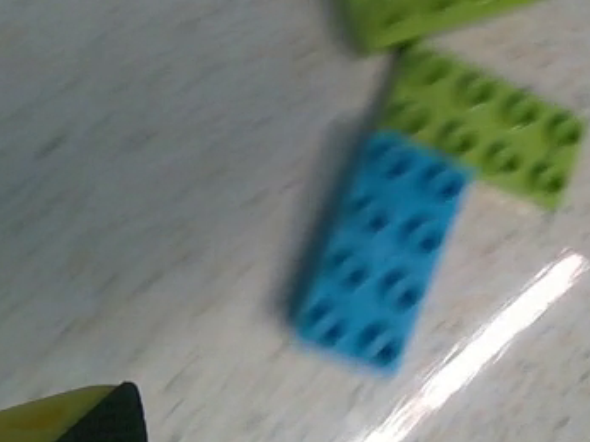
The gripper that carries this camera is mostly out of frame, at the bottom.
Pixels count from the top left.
how far to the light blue brick at (385, 247) from the fingertips
Use metres. Number only. -> 0.092
Side of the lime brick at (487, 128) with respect to the end effector: left or right? -> right
What forward advance puts the fingertips level with the lime brick at (487, 128)? Use metres. Number only. -> 0.120
